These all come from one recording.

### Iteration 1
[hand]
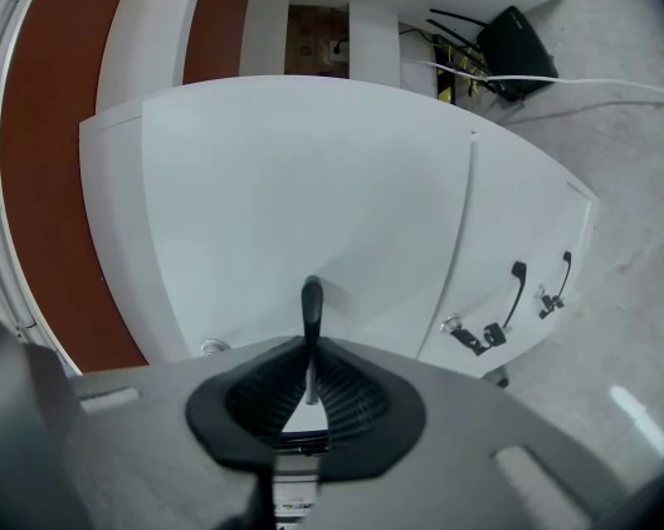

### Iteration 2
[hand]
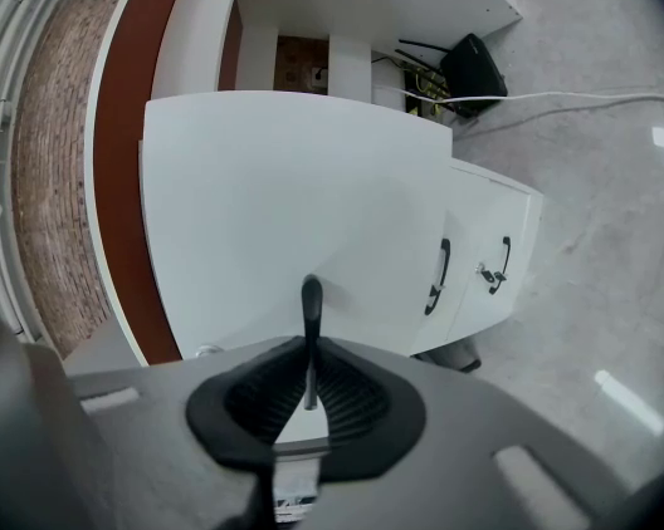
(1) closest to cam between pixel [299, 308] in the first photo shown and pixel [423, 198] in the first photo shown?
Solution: pixel [423, 198] in the first photo shown
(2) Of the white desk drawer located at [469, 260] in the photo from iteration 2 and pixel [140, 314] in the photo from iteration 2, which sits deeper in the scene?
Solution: white desk drawer located at [469, 260] in the photo from iteration 2
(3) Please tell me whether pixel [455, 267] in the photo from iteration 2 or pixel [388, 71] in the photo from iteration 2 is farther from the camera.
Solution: pixel [388, 71] in the photo from iteration 2
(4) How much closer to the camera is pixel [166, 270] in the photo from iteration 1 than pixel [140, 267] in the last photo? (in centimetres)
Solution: 4.4
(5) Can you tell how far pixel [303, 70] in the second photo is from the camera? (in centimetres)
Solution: 51.6
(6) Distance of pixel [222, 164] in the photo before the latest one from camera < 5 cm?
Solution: No.
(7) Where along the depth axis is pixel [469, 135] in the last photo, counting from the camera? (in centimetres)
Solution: 47.0
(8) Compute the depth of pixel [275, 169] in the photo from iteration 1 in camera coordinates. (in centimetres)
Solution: 9.7
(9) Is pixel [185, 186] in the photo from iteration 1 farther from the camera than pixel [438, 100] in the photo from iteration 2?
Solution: No.
